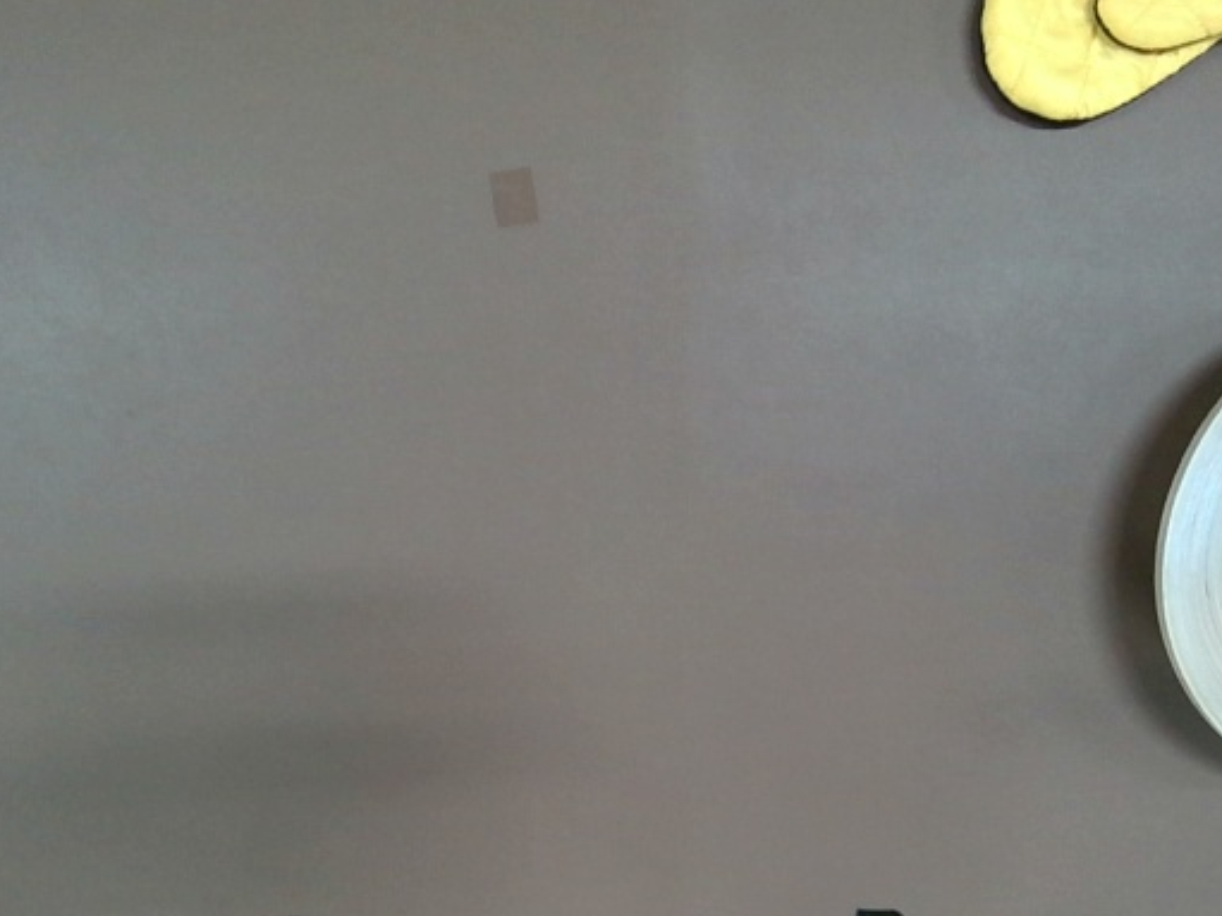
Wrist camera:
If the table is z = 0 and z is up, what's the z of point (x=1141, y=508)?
0.0 cm

